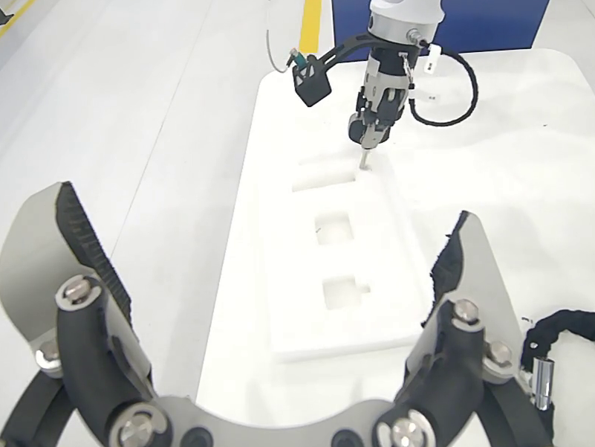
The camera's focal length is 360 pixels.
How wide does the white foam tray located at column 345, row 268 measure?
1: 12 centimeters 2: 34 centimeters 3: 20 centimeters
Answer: 3: 20 centimeters
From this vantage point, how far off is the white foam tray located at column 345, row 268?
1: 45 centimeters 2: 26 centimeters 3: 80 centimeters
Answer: 1: 45 centimeters
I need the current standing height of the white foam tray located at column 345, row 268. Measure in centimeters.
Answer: 3 centimeters.
